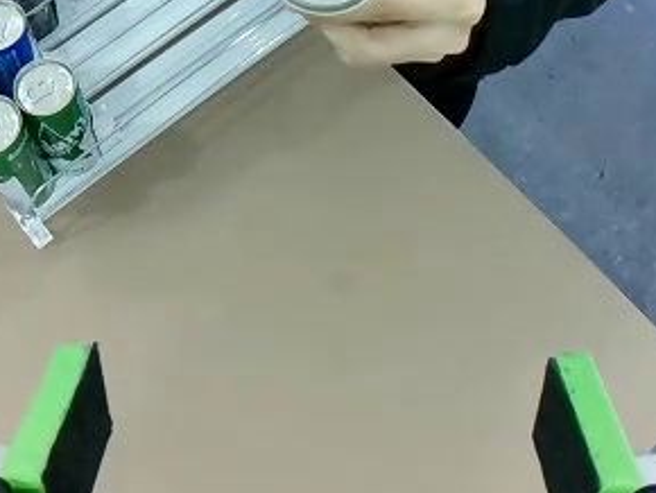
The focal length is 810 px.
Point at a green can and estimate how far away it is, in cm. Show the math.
Location: (50, 100)
Opposite edges: (29, 130), (87, 103)
Size in the image = sqrt((87 - 29)**2 + (130 - 103)**2) = 64 px
Actual size ~ 5.2 cm
Depth = focal length * actual size / size in the image = 810 * 5.2 / 64 = 65.8 cm
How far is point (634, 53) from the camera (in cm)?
191.0
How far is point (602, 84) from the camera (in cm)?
186.8
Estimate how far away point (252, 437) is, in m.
0.656
